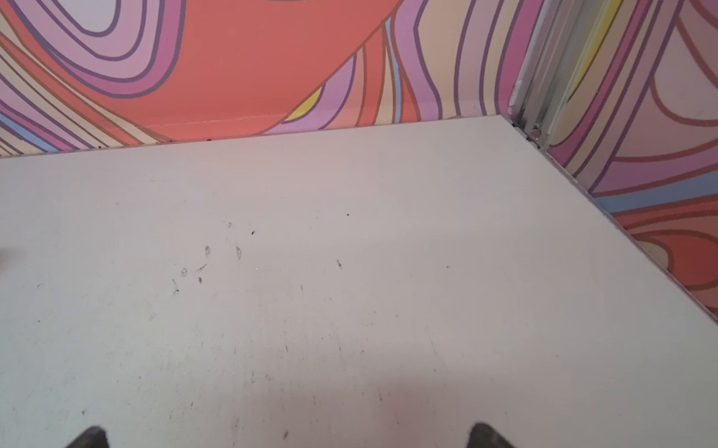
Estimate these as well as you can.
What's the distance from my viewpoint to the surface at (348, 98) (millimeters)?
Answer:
About 421 millimeters.
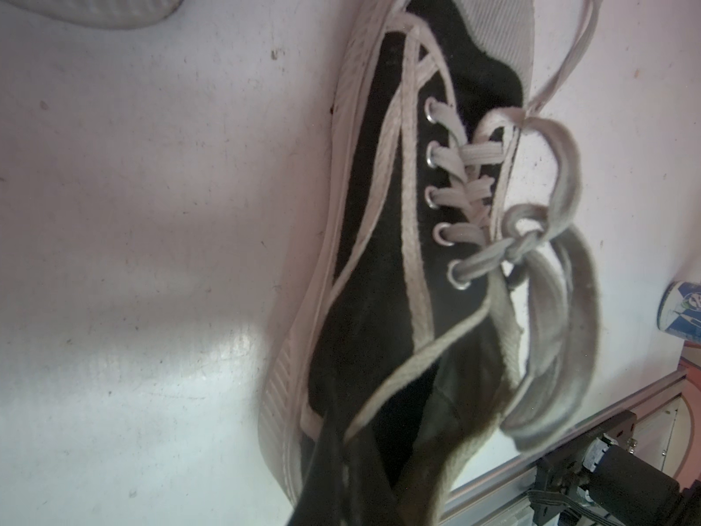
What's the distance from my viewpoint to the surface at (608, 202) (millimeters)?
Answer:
About 269 millimeters.
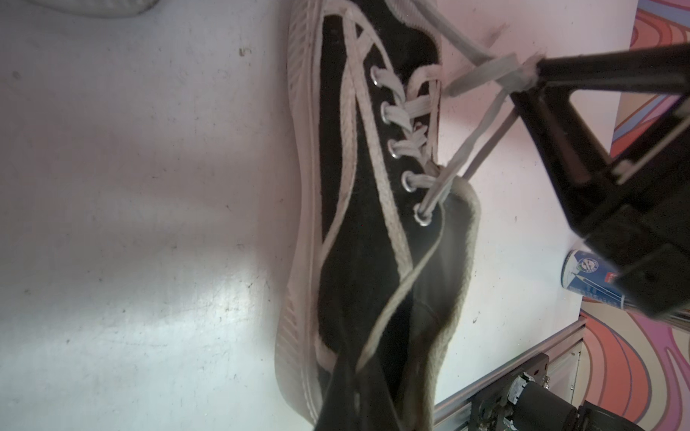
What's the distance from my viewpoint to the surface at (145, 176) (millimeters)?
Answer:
About 113 millimeters.
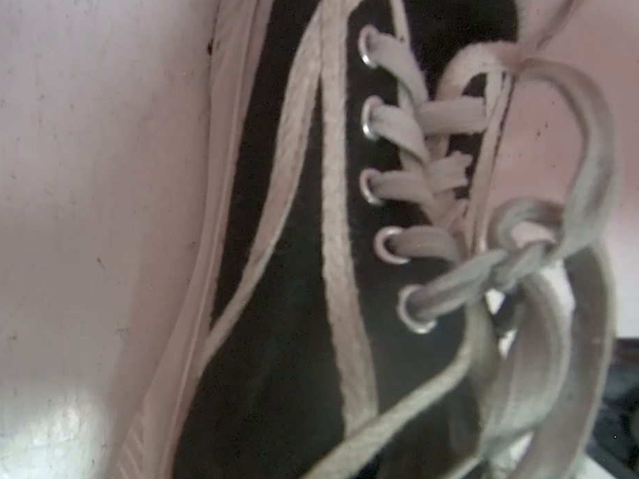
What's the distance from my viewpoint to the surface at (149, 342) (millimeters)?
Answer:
About 129 millimeters.
